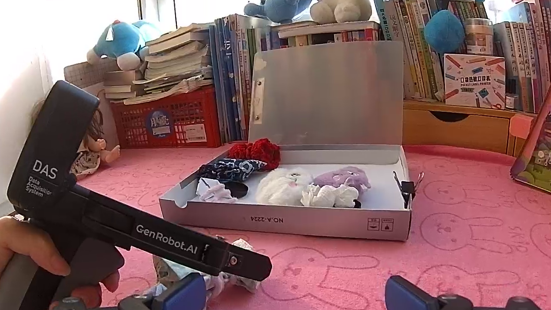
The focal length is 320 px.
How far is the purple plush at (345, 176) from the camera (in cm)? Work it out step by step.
Real span: about 5.8 cm
Edges: (323, 173), (369, 181)
Span in pixels = sqrt((369 - 323)^2 + (181 - 173)^2) = 47 px
Depth = focal length * real span / span in pixels = 320 * 5.8 / 47 = 39.5 cm
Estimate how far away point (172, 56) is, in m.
0.672
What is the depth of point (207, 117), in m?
0.705
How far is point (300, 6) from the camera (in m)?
0.642
